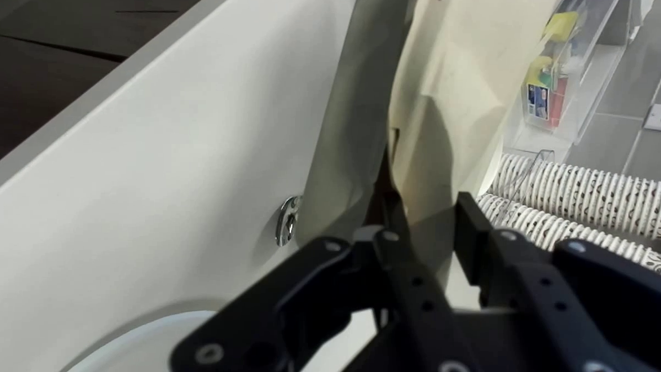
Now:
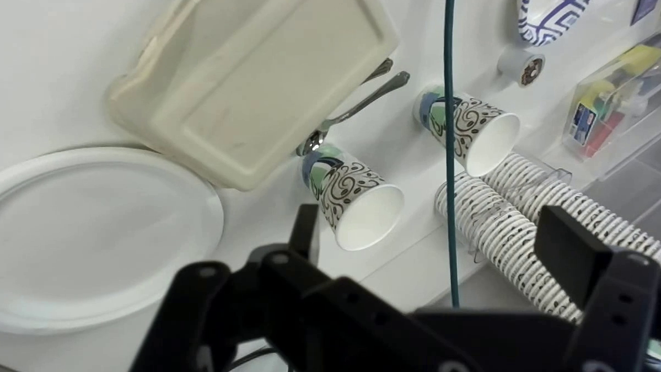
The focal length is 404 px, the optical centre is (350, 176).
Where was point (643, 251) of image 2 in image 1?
[653, 197]
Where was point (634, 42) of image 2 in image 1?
[550, 14]
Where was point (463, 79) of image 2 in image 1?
hidden
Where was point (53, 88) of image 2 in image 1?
[49, 301]
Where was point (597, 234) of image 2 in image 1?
[604, 198]
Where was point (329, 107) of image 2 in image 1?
hidden
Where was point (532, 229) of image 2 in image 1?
[545, 218]
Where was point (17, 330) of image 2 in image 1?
out of view
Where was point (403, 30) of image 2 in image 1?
hidden
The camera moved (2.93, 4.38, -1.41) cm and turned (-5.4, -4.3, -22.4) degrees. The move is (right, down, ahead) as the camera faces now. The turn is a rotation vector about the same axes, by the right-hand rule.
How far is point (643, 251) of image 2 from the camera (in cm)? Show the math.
Match in image 1: (653, 197)
Lens distortion: small
Without the rotation = (653, 197) rotated by (5.4, 4.3, 22.4) degrees = (672, 285)
Disparity in y = 285 − 251 = 34 px
Pixels from centre = 285 − 176 = 109 px
Depth = (focal length × move down − pixels from centre × move ahead) / disparity = (404 × 4.38 − 109 × (-1.41)) / 34 = (1769.52 − (-153.69)) / 34 = 1923.21 / 34 = 56.6 cm
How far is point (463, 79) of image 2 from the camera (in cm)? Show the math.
Match in image 1: hidden, so can't triangulate
Depth ≈ 55.2 cm
